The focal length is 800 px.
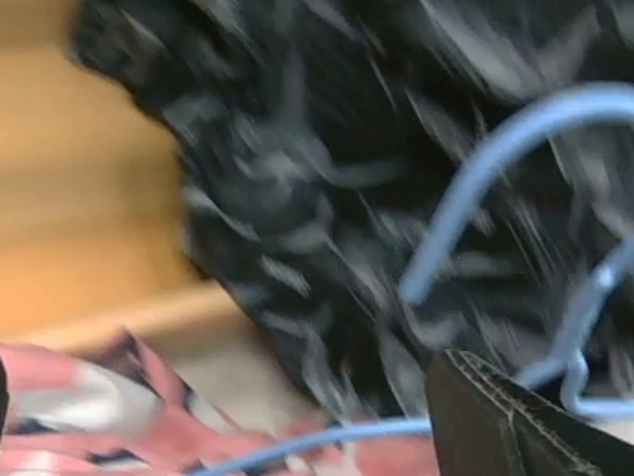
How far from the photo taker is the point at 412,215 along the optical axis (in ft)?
1.499

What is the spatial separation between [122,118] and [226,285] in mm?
153

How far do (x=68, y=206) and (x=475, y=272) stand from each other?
0.231m

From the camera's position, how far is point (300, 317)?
42.3 cm

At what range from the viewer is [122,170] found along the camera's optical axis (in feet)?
1.563

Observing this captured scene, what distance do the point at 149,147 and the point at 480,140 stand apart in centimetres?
20.7

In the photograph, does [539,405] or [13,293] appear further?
[13,293]

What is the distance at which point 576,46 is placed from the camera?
0.329 metres

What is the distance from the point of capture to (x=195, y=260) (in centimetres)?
42.5

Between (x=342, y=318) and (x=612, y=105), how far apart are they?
177mm

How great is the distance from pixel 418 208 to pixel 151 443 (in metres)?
0.205

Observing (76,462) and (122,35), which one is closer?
(76,462)

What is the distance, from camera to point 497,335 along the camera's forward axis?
436mm

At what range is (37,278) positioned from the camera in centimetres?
42.0

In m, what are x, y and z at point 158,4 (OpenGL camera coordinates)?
(-0.093, 0.136, -0.464)

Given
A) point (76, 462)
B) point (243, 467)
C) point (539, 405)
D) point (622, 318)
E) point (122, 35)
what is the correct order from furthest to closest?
point (122, 35) > point (622, 318) > point (243, 467) > point (76, 462) > point (539, 405)

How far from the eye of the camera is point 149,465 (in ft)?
1.043

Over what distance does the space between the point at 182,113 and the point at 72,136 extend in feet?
0.228

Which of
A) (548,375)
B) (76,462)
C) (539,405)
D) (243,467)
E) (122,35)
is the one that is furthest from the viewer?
(122,35)

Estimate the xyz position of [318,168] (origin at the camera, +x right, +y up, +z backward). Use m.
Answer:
(0.000, 0.040, -0.464)

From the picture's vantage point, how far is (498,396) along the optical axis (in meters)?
0.118

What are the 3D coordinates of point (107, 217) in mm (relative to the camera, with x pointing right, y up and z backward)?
(-123, 11, -456)

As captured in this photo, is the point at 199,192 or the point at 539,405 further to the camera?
the point at 199,192
